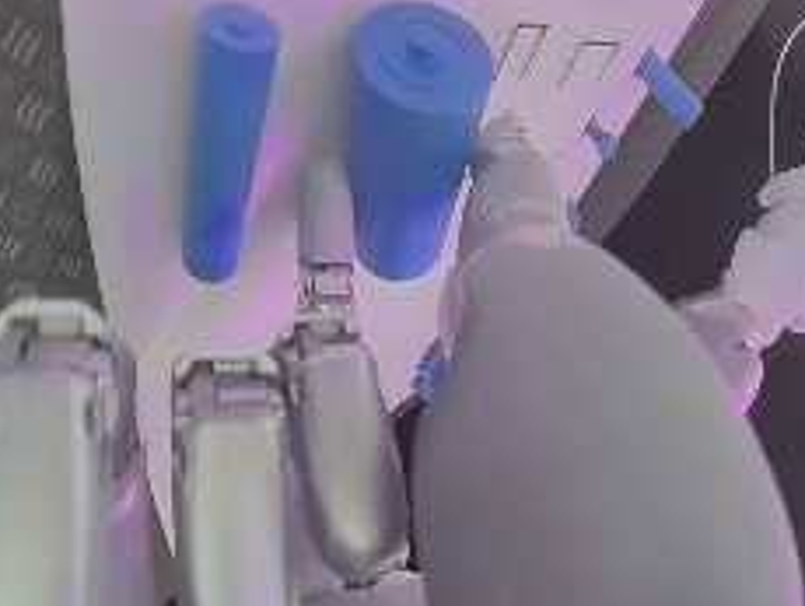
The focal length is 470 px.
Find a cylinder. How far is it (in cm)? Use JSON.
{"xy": [239, 43], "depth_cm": 7.2}
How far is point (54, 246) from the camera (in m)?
0.086
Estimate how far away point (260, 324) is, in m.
0.157
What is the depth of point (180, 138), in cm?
9.0
